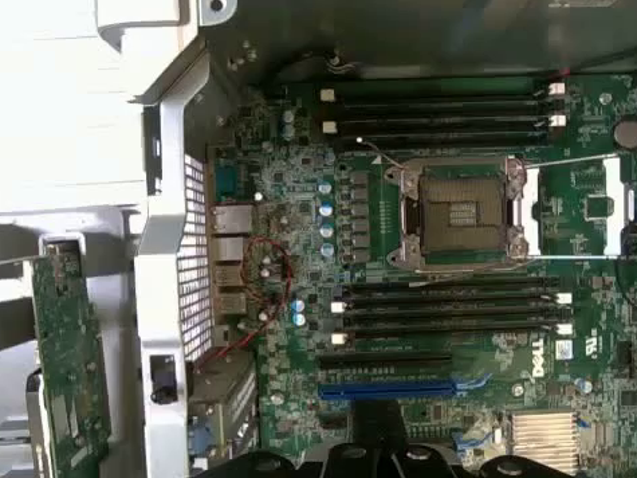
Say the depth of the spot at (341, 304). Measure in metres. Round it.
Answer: ~0.34 m.
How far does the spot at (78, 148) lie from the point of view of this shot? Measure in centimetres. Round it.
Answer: ~39 cm.
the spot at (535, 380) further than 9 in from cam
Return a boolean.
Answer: True
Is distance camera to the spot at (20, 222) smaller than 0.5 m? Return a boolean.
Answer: True
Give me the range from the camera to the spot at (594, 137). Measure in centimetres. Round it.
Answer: ~36 cm.
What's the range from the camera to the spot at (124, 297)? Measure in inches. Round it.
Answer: ~15 in.
